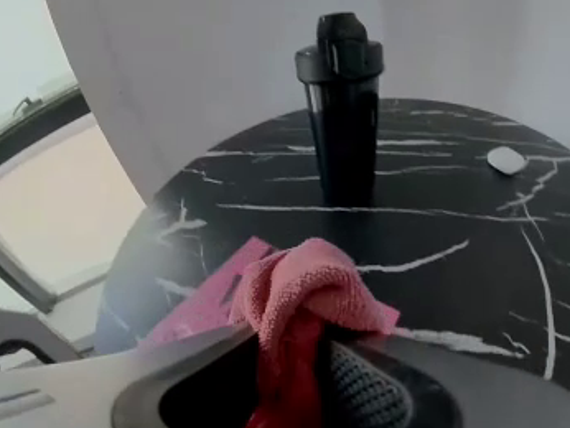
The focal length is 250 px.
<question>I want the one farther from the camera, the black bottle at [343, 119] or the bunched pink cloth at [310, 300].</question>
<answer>The black bottle is further away.</answer>
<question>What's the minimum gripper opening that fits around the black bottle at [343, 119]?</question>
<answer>Close to 7.2 cm.</answer>
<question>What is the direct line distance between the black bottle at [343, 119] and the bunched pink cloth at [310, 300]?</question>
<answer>They're about 20.2 cm apart.</answer>
